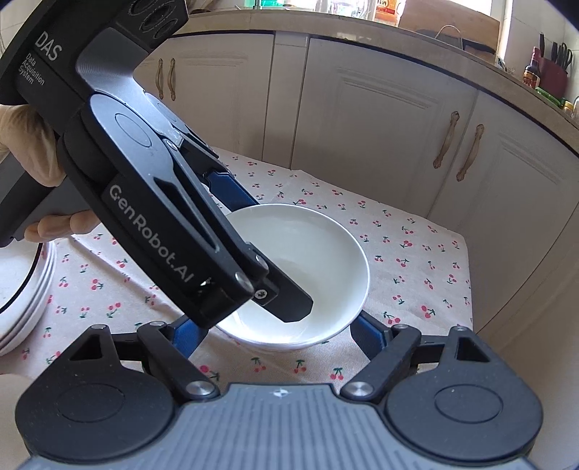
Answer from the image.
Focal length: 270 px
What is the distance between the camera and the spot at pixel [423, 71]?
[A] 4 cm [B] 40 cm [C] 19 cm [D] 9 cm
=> [B]
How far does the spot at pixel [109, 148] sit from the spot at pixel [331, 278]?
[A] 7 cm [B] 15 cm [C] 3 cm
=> [B]
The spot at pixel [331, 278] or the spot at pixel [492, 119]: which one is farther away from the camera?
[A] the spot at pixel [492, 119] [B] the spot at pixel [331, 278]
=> [A]
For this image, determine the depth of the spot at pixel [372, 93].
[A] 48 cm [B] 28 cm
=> [A]
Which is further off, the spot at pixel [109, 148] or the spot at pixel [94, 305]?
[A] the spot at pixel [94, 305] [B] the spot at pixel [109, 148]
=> [A]
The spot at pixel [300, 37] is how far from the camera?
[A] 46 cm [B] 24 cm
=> [A]
